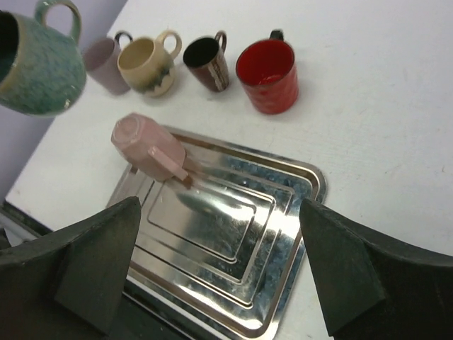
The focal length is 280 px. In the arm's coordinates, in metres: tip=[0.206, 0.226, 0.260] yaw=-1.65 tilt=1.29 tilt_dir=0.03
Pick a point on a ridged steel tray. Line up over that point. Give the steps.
Ridged steel tray: at (283, 234)
Spot straight below the gripper: (290, 255)
Offset right in the image ≈ -0.006 m
Offset up in the image ≈ 0.029 m
Image right, in the arm's axes = (cos(yaw), sin(yaw)) = (cos(-1.65), sin(-1.65)) = (-0.079, -0.997)
Image up, in the arm's axes = (-sin(yaw), cos(yaw)) = (0.997, -0.079)
Move = offset right · image right + offset up · image up = -0.006 · (-0.079, -0.997) + 0.029 · (0.997, -0.079) = (0.029, 0.004) m
Goal = tip + move = (0.206, 0.226) + (0.029, 0.004) = (0.235, 0.230) m
Distance to move = √(0.029² + 0.004²) = 0.029 m
Already lined up (within 0.02 m)? 0.029 ≥ 0.02, so no
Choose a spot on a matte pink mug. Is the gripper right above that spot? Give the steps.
Matte pink mug: at (146, 145)
Spot straight below the gripper: (290, 255)
Offset right in the image ≈ -0.185 m
Offset up in the image ≈ 0.154 m
Image right, in the arm's axes = (cos(yaw), sin(yaw)) = (cos(-1.65), sin(-1.65)) = (-0.079, -0.997)
Image up, in the arm's axes = (-sin(yaw), cos(yaw)) = (0.997, -0.079)
Move = offset right · image right + offset up · image up = -0.185 · (-0.079, -0.997) + 0.154 · (0.997, -0.079) = (0.168, 0.172) m
Goal = tip + move = (0.206, 0.226) + (0.168, 0.172) = (0.374, 0.398) m
Distance to move = √(0.168² + 0.172²) = 0.240 m
Lined up (within 0.02 m)? 0.240 ≥ 0.02, so no
